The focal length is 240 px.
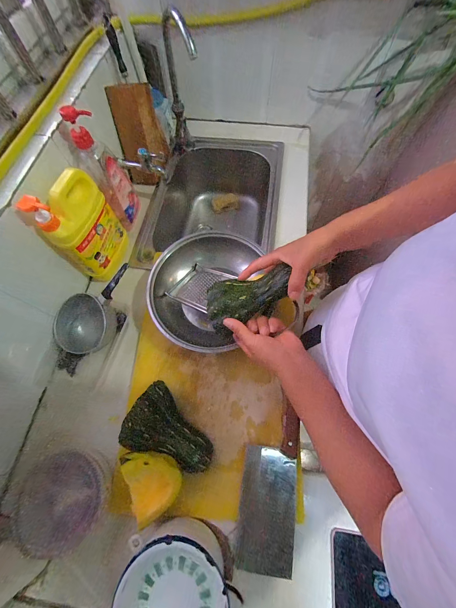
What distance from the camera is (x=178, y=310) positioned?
21.56 inches

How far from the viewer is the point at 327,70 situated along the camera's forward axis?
2.334 feet

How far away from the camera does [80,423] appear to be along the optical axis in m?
0.472

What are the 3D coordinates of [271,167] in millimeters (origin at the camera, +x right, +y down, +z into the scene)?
(147, -463, 821)

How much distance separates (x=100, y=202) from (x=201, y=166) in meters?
0.446

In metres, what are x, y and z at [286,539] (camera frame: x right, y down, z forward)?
(0.099, 0.400, 0.411)

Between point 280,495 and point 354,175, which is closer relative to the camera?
point 280,495

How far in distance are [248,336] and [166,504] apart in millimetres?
307

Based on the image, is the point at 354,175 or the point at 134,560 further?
the point at 354,175

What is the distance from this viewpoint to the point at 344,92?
0.710 metres

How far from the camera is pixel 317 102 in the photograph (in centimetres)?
75.0

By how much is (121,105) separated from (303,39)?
516 mm

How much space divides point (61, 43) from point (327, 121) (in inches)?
29.01

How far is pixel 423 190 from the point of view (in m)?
0.314

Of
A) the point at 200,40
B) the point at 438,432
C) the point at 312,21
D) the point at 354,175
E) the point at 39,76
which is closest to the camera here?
the point at 438,432

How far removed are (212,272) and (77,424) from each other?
1.335 ft

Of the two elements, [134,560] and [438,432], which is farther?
[134,560]

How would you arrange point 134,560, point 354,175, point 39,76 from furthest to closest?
point 354,175 > point 39,76 > point 134,560

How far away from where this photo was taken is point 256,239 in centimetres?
98.0

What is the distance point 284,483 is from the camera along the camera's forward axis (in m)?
0.434

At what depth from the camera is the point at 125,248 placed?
2.088 feet

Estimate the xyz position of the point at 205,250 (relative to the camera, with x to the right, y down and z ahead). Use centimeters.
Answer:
(-5.4, -12.8, 58.1)

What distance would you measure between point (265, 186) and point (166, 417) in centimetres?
81.0
